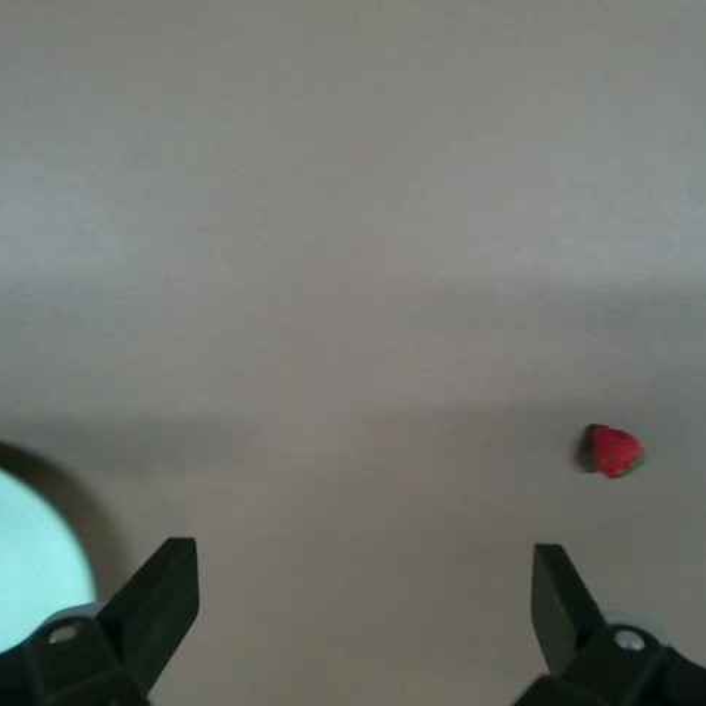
Operator: is the small red strawberry more right than the gripper fingers
Robot: yes
Operator: In this picture, the pale mint-green plate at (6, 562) is left of the gripper or right?
Robot: left
Operator: How far forward of the tool tip is the small red strawberry, along the tool axis?
Robot: 20.2 centimetres
Operator: Find the depth of the pale mint-green plate.
Robot: 34.9 centimetres
